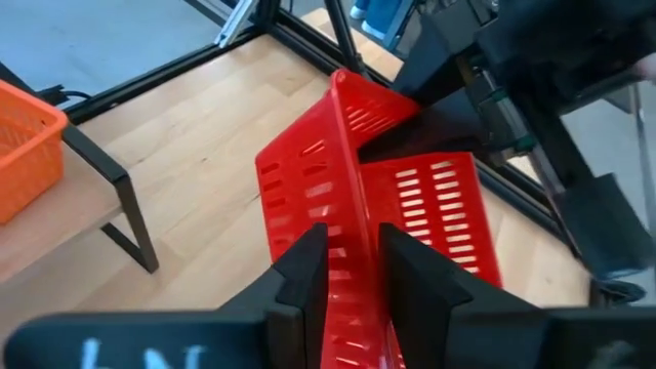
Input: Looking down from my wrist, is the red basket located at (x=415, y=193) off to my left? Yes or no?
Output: no
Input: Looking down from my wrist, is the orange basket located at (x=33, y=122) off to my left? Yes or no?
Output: yes
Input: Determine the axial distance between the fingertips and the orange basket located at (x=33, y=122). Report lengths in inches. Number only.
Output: 4.1
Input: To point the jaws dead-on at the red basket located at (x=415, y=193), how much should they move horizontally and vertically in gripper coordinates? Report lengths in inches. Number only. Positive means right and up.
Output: [1.9, -1.1]
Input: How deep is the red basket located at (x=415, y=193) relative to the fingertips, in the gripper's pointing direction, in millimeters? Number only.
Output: 114
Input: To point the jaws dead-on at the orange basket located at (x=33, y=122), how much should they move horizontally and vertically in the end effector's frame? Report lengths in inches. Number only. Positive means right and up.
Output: [-7.5, 0.8]
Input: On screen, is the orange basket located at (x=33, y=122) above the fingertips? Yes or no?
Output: yes
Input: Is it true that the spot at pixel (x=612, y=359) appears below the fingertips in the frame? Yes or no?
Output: yes
